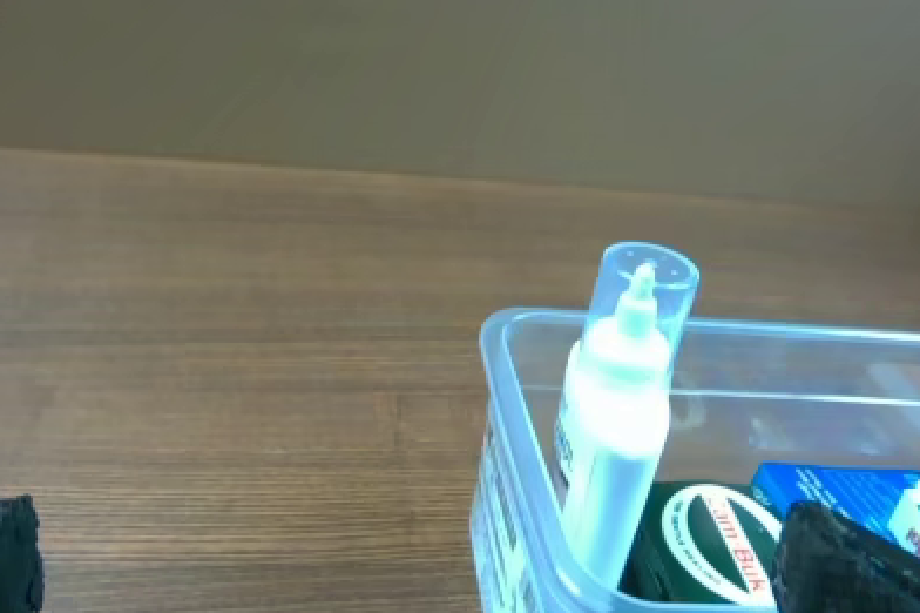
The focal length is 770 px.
1. Follow the gripper's pointing line: does it get within 50 mm of the bottle near [616, 384]? (yes/no)
No
2. fingers to the dark blue lozenge box near [857, 492] how far
296 mm from the fingertips.
3. Distance the end effector must still advance to draw level with the bottle near [616, 384]?
124 mm along the approach axis.
